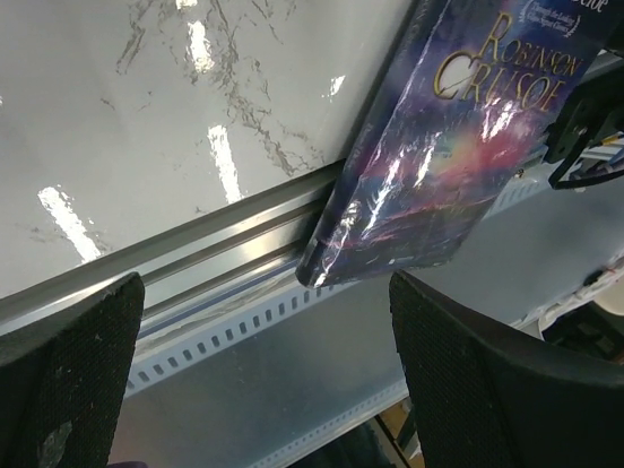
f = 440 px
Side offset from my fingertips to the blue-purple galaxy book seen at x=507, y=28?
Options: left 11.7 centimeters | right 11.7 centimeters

right 11.7 centimeters

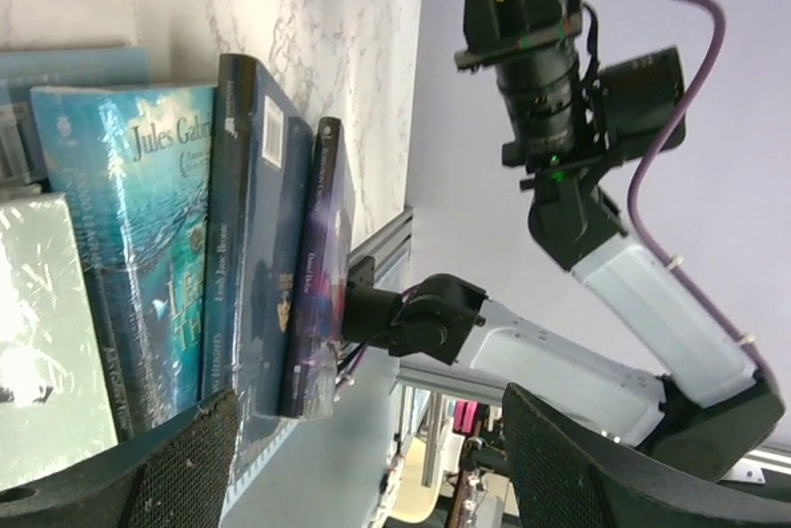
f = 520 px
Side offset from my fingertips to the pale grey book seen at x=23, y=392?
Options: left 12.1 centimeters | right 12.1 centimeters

left 12.1 centimeters

